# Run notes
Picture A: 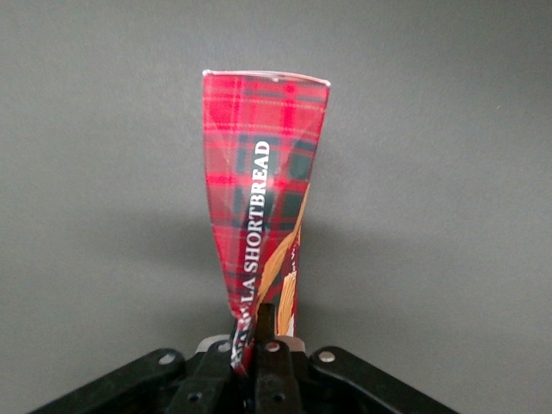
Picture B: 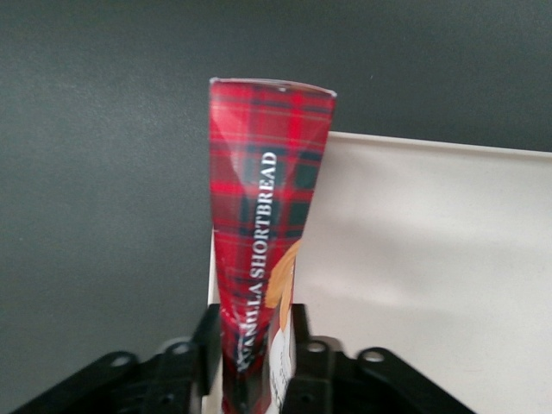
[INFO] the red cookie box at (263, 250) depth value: 108 millimetres
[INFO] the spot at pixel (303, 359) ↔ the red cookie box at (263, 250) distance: 38 millimetres
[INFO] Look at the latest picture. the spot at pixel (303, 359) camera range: 109 millimetres
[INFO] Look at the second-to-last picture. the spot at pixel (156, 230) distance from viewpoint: 220 millimetres
